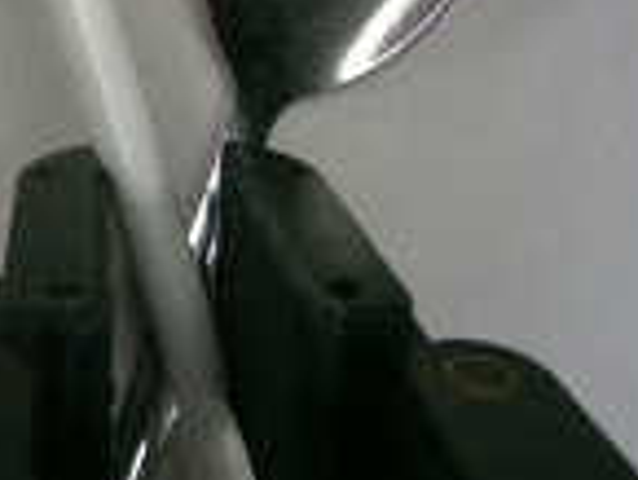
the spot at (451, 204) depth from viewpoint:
12.9 cm
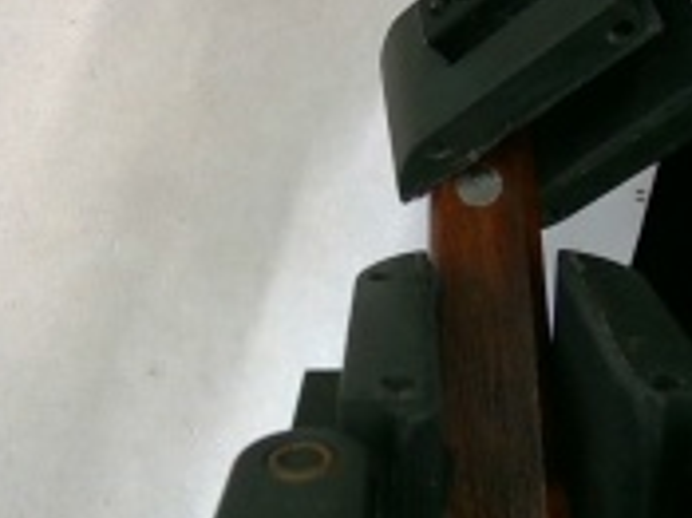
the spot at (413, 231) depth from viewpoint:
17.5 cm
